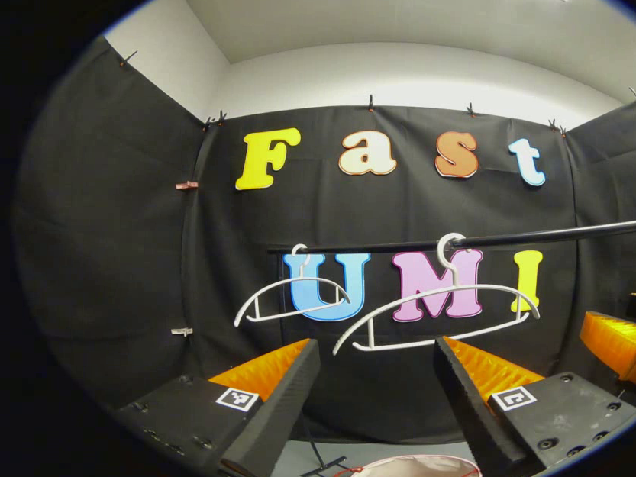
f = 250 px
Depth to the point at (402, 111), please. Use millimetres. That's 952 mm.
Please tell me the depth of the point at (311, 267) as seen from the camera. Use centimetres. Looks like 91.6 cm.
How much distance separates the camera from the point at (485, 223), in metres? Close to 0.809 m.
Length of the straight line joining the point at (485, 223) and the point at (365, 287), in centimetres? The distance is about 57.0 cm.
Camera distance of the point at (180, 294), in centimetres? The point at (180, 294) sits about 93.4 cm away.
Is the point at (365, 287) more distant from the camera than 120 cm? No.
